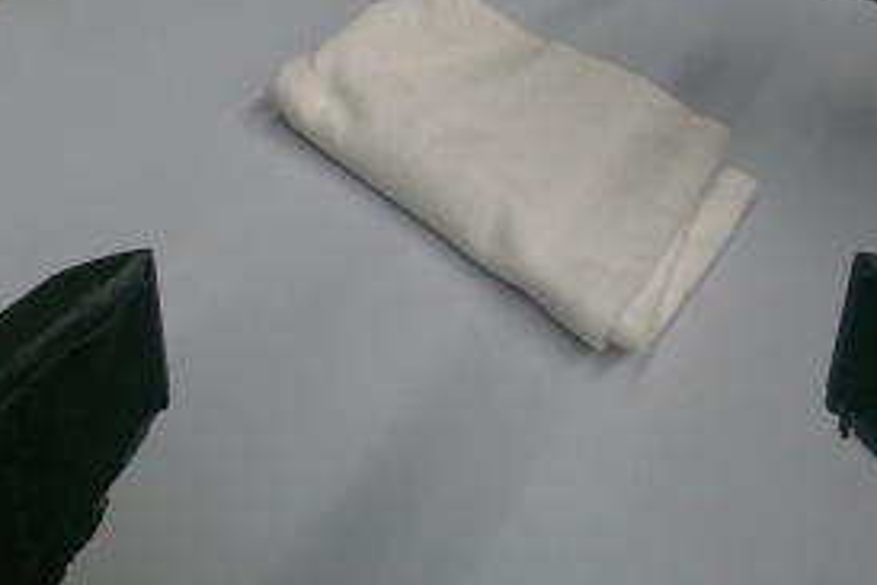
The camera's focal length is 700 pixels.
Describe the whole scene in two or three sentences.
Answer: A folded white cloth lies on a plain, light grey surface, near the top of the view. Two dark gripper fingers come in from the left and right edges. The rest of the surface is mostly bare, with some soft shadows.
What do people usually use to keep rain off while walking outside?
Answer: An umbrella
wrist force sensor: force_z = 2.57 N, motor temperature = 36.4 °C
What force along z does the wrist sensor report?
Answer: 2.57 N
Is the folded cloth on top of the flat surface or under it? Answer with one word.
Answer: On
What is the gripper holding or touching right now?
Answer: The gripper is not holding or touching anything.
